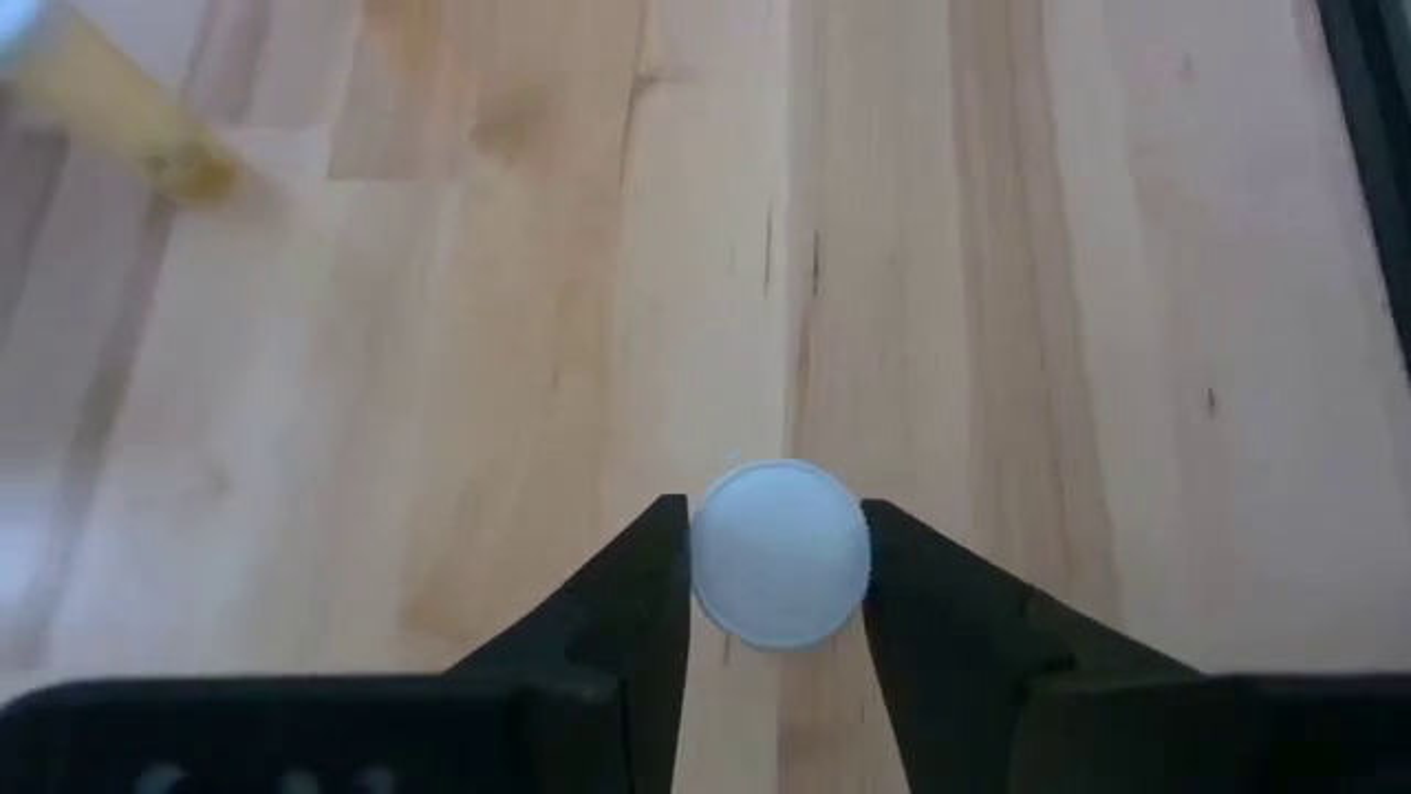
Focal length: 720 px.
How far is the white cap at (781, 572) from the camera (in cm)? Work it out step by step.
Physical size ≈ 2.6 cm
Edge pixels: (781, 459), (781, 649)
Size in pixels = 649 − 459 = 190 px
Depth = focal length × physical size / size in pixels = 720 × 2.6 / 190 = 9.9 cm
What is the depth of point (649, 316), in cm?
18.4
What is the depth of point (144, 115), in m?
0.181
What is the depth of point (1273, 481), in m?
0.159
